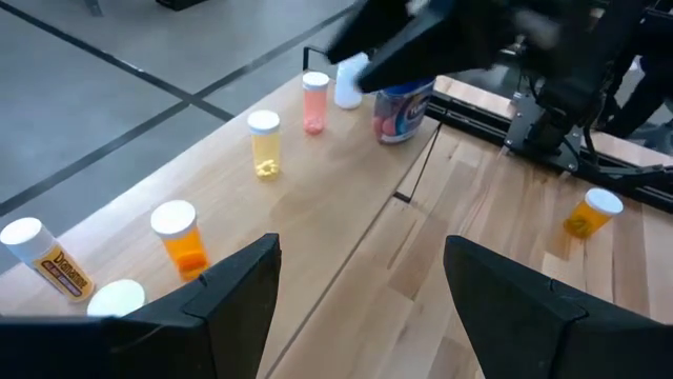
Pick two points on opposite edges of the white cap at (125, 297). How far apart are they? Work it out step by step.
Actual size ≈ 2.6 cm
Edge pixels: (93, 297), (144, 297)
Size in the image = 144 − 93 = 51 px
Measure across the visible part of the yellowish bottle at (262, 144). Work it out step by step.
Actual size ≈ 2.4 cm
Edge pixels: (252, 145), (280, 144)
Size in the image = √((280 − 252)² + (145 − 144)²) = 28 px
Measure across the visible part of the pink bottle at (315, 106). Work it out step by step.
Actual size ≈ 6.6 cm
Edge pixels: (315, 72), (315, 134)
Size in the image = 134 − 72 = 62 px
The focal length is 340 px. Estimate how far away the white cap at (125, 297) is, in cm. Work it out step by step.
Depth = focal length × actual size / size in the image = 340 × 2.6 / 51 = 17.3 cm
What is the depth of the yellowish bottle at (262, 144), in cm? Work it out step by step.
Depth = focal length × actual size / size in the image = 340 × 2.4 / 28 = 29.1 cm
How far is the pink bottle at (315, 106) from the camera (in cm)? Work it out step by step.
Depth = focal length × actual size / size in the image = 340 × 6.6 / 62 = 36.2 cm
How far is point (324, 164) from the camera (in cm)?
34.7
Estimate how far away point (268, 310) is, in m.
0.09
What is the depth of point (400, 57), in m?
0.19
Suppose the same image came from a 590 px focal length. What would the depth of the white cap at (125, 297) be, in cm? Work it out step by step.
Depth = focal length × actual size / size in the image = 590 × 2.6 / 51 = 30.1 cm
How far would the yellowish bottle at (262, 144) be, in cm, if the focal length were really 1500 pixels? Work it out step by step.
Depth = focal length × actual size / size in the image = 1500 × 2.4 / 28 = 128.6 cm
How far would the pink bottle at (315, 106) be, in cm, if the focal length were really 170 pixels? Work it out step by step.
Depth = focal length × actual size / size in the image = 170 × 6.6 / 62 = 18.1 cm
